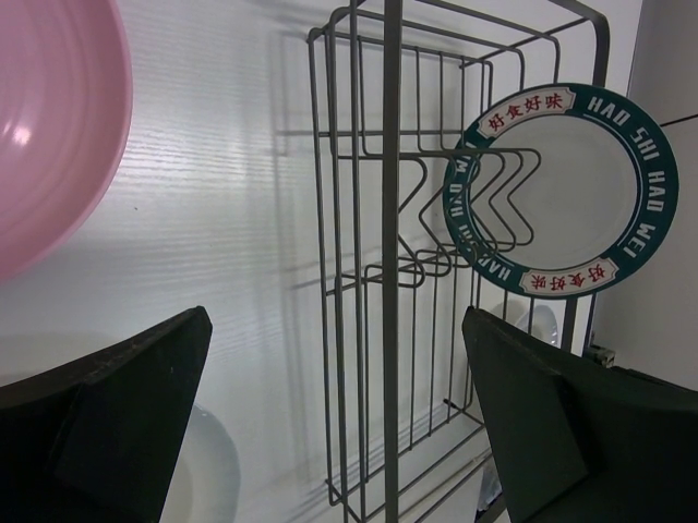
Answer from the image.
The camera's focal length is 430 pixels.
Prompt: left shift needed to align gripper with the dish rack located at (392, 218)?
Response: no

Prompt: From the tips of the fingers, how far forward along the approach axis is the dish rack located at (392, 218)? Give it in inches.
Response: 2.8 in or so.

